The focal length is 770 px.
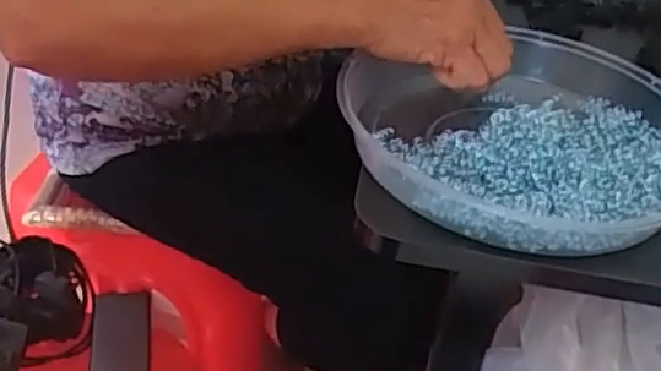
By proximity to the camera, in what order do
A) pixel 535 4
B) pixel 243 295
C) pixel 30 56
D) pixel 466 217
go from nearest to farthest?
pixel 466 217 < pixel 30 56 < pixel 535 4 < pixel 243 295

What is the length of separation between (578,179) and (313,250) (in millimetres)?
381

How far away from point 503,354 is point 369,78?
0.222 metres

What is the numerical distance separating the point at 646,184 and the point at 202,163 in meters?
0.446

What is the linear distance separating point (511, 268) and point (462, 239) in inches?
1.28

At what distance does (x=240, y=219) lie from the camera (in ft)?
2.592

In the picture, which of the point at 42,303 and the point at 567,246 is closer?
the point at 567,246

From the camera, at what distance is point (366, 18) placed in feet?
1.660

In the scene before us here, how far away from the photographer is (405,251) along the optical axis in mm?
445

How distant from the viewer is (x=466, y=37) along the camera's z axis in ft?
1.681

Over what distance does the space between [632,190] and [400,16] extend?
0.183 metres

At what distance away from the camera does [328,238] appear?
782 millimetres

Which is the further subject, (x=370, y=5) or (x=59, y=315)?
(x=59, y=315)

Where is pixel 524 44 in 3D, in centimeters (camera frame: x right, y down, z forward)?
(15.5, -11.3, 61.3)

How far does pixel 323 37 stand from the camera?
0.510 meters

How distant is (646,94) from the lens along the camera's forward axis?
1.811 feet

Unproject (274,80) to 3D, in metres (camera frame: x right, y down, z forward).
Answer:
(-0.057, -0.106, 0.767)

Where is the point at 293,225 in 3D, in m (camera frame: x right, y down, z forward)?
(-0.038, 0.041, 0.786)

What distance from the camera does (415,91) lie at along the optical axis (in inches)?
23.68

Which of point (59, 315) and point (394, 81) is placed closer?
point (394, 81)

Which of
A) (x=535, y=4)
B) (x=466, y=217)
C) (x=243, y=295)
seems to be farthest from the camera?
(x=243, y=295)

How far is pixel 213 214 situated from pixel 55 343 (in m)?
0.194

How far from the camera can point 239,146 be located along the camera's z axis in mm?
784
